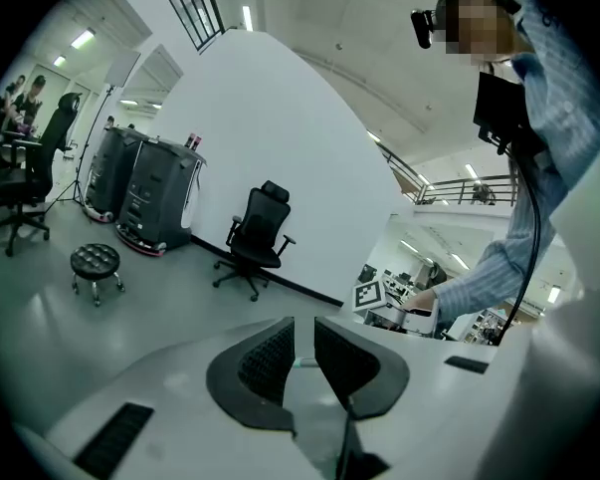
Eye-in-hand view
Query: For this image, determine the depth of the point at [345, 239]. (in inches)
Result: ~79.4 inches
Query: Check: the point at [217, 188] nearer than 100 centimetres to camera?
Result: nope
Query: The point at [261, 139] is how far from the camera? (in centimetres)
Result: ~160.8 centimetres
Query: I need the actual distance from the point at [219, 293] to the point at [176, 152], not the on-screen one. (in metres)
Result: ~1.313 metres
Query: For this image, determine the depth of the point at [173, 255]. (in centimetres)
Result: ~133.4 centimetres
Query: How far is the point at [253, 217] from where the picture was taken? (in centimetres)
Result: ~165.2 centimetres
